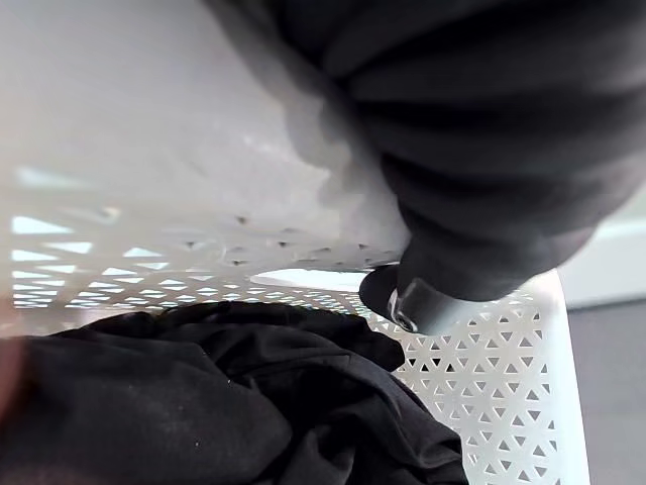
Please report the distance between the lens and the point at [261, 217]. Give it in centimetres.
6
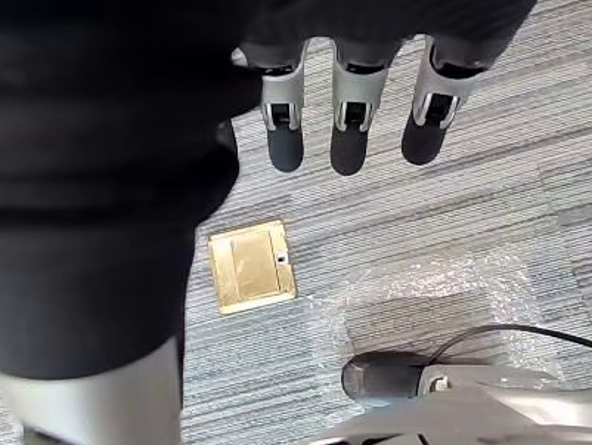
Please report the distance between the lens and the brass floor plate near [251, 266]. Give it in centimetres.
62
